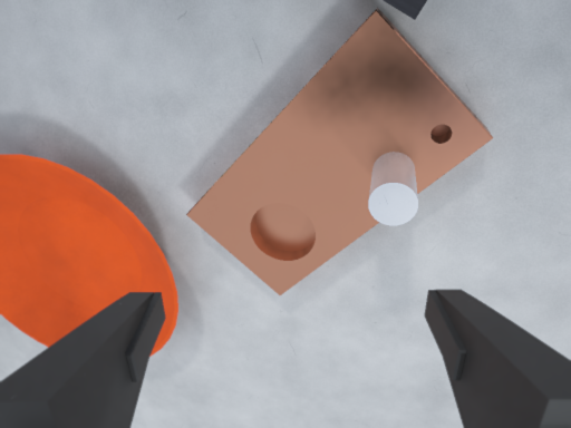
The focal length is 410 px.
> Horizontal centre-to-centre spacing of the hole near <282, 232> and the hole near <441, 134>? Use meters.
0.104m
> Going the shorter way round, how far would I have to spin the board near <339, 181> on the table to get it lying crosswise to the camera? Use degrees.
48 degrees
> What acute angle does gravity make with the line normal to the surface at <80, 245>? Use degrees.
0 degrees
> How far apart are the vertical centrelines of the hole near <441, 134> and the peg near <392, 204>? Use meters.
0.029m
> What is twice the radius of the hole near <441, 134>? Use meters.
0.010m
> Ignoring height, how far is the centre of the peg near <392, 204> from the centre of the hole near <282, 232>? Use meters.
0.075m
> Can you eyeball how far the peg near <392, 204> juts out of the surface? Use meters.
0.038m
